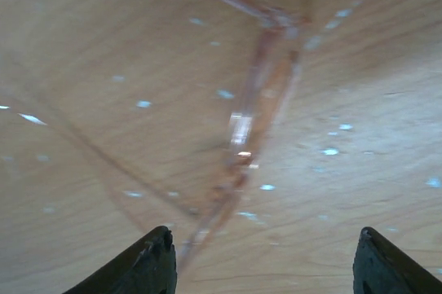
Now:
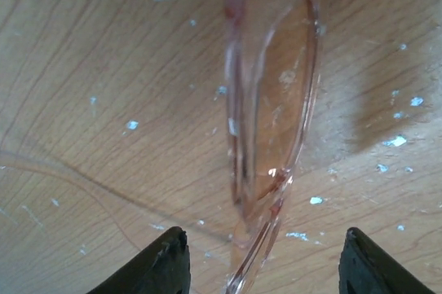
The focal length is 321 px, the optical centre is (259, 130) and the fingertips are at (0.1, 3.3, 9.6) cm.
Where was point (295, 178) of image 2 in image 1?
[257, 168]
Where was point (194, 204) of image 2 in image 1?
[171, 177]
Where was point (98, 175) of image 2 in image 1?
[97, 140]
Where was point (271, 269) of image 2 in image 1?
[219, 244]
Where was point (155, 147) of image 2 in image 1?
[155, 125]
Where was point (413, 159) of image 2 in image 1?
[338, 166]
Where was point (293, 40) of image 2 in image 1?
[279, 71]
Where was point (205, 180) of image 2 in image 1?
[188, 158]
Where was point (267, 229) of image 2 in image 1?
[225, 207]
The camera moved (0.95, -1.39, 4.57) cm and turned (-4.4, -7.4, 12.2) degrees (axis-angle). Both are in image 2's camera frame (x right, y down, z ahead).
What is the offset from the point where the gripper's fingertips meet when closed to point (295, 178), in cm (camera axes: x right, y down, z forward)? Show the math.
Match in image 1: (257, 168)
Lens distortion: small
With the camera's turn undone = (257, 168) rotated by (4.4, 7.4, -12.2) degrees = (304, 139)
Shift in y = 139 − 178 = -39 px
Pixels from centre = 139 − 130 = 9 px
Depth = (focal length × move down − pixels from centre × move ahead) ÷ shift = (321 × (-1.39) − 9 × 4.57) ÷ (-39) = (-446.19 − 41.13) ÷ (-39) = -487.32 ÷ (-39) = 12.5 cm
Right of the camera = (x − centre x) × depth ÷ focal length = (295 − 259) × 12.5 ÷ 321 = 1.4 cm
Down from the camera = (y − centre y) × depth ÷ focal length = (178 − 130) × 12.5 ÷ 321 = 1.9 cm
Offset = (right, down, depth) − fingertips = (1.4, 1.9, 12.5) − (0.1, 3.3, 9.6) = (1.3, -1.4, 2.9) cm
Between the fingers? no
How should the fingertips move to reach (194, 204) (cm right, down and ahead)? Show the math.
Match in image 1: (171, 177)
Lens distortion: small
With the camera's turn undone = (171, 177) rotated by (4.4, 7.4, -12.2) degrees = (223, 164)
Shift in y = 164 − 204 = -40 px
Pixels from centre = 164 − 130 = 34 px
Depth = (focal length × move down − pixels from centre × move ahead) ÷ shift = (321 × (-1.39) − 34 × 4.57) ÷ (-40) = (-446.19 − 155.38) ÷ (-40) = -601.57 ÷ (-40) = 15.0 cm
Right of the camera = (x − centre x) × depth ÷ focal length = (194 − 259) × 15.0 ÷ 321 = -3.0 cm
Down from the camera = (y − centre y) × depth ÷ focal length = (204 − 130) × 15.0 ÷ 321 = 3.5 cm
Offset = (right, down, depth) − fingertips = (-3.0, 3.5, 15.0) − (0.1, 3.3, 9.6) = (-3.1, 0.2, 5.4) cm
Between the fingers? no
